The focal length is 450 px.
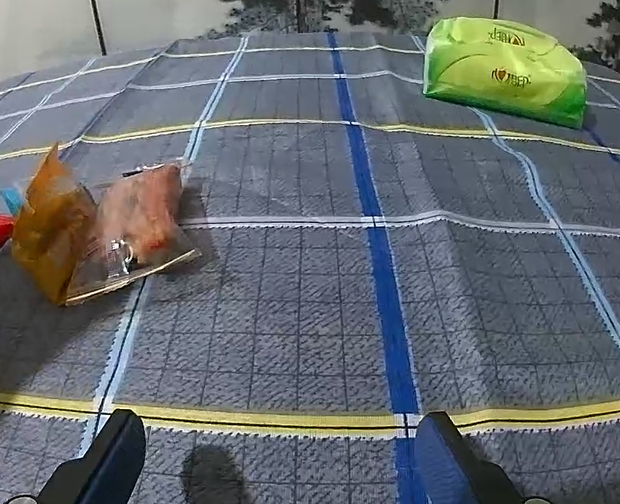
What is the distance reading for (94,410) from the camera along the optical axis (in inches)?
5.49

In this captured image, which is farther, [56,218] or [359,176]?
[359,176]

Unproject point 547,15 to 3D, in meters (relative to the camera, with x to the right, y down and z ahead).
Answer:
(0.627, -0.633, 0.955)

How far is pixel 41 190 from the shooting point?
17.7 centimetres

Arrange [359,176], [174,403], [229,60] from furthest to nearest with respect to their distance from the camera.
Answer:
[229,60], [359,176], [174,403]

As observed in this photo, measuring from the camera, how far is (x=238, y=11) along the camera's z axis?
93.7 cm

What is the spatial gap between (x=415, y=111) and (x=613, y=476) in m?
0.275

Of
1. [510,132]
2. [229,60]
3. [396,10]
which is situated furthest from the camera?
[396,10]

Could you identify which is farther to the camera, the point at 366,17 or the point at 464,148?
the point at 366,17

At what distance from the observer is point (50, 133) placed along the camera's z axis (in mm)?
333

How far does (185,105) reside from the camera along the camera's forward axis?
34.5 centimetres

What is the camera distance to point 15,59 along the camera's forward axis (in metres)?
0.966

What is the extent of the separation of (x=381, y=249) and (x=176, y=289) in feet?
0.300

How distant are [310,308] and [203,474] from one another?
7.7 cm

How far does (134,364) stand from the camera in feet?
0.513

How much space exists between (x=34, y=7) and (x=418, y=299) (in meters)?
1.212

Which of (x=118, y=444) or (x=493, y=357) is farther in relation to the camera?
(x=493, y=357)

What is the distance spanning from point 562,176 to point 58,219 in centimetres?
28.7

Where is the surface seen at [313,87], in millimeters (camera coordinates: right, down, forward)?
(4, -137, 362)

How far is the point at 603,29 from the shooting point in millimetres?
954

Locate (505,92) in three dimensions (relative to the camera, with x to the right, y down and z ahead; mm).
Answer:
(152, -126, 314)

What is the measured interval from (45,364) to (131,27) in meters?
1.052

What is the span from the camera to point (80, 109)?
1.218ft
